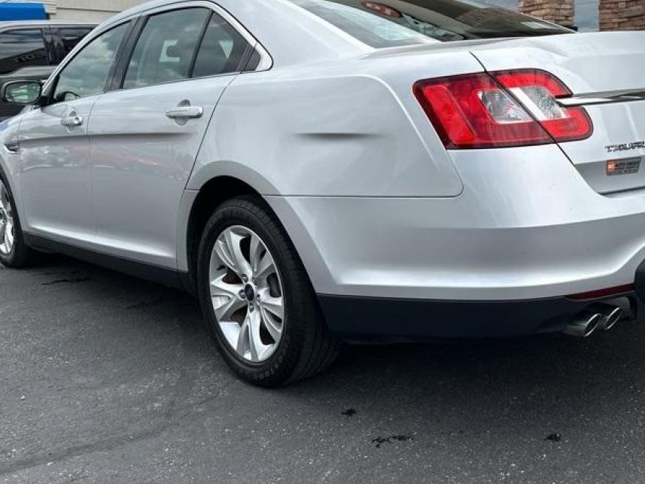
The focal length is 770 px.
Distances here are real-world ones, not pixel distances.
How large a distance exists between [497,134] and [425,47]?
522mm

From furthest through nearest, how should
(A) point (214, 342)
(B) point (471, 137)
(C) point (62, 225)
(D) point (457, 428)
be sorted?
1. (C) point (62, 225)
2. (A) point (214, 342)
3. (D) point (457, 428)
4. (B) point (471, 137)

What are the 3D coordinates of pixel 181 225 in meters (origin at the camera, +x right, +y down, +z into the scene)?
(-0.61, -0.07, 3.35)

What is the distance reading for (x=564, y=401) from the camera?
2.91m

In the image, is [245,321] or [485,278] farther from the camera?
[245,321]

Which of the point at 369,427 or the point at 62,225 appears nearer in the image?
the point at 369,427

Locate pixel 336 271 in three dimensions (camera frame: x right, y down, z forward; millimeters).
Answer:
(47, 99, 2629)

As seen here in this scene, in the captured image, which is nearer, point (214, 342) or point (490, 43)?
point (490, 43)

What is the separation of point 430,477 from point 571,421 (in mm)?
631

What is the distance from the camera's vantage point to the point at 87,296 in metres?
4.69

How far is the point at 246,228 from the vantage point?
3.00 metres

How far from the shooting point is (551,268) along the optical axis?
2.29m

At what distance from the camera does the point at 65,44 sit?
1031 centimetres

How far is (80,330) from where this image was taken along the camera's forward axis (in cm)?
407

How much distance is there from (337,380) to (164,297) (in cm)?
168

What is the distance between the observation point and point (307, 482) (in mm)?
2472

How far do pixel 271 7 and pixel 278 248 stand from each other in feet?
3.42

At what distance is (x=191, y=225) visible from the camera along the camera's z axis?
3.33m

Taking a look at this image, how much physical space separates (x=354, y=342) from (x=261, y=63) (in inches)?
45.1

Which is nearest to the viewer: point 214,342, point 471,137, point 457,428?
point 471,137

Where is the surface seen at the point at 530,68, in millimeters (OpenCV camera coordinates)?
(640, -536, 2349)

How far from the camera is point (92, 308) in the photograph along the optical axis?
175 inches

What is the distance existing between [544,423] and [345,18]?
1695mm
